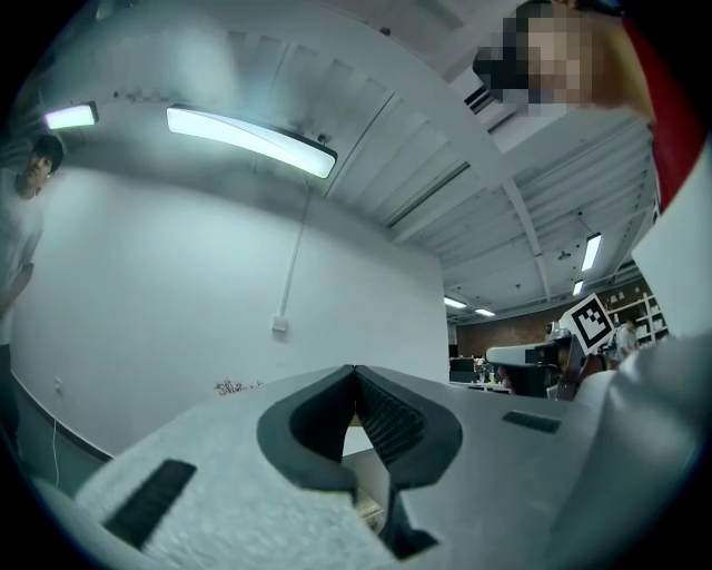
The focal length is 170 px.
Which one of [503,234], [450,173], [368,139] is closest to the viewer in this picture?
[368,139]

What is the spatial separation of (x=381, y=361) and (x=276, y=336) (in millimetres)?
888

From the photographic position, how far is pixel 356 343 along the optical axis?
1.320 meters

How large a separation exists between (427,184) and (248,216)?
5.316ft

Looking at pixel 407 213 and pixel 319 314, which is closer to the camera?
pixel 319 314

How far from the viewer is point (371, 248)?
1722mm

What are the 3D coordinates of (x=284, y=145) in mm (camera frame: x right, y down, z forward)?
(-421, -833, 794)

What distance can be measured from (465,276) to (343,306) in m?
2.713

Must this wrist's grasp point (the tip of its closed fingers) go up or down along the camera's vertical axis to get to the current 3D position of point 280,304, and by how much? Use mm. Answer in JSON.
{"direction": "down", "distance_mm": 94}

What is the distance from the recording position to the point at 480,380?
8.693ft

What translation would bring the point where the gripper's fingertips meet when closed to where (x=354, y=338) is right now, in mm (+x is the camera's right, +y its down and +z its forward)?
(-9, 396, 1209)

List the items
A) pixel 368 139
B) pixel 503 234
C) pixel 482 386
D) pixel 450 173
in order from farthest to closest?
pixel 482 386 → pixel 503 234 → pixel 450 173 → pixel 368 139

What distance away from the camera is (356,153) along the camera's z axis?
1.168 metres

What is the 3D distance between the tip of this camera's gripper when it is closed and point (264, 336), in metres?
1.118

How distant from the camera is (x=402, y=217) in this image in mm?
1838

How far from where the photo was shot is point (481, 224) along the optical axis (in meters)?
1.708

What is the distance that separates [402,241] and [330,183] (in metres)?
1.010

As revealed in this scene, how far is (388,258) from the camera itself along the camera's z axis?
5.950ft

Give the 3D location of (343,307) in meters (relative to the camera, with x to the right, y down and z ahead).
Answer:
(-0.092, 0.198, 1.358)

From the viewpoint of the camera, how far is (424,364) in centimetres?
161.3

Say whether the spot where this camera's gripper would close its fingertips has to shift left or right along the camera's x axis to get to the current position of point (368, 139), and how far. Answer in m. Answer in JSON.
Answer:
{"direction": "right", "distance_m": 0.103}

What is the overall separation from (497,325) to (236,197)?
6109 mm

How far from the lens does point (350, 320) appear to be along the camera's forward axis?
1.360 m

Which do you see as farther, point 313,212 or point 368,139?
point 313,212

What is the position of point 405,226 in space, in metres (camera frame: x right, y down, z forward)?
(0.583, -0.654, 1.815)

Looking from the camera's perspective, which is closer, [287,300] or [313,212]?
[287,300]

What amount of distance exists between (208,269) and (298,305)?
0.687 metres
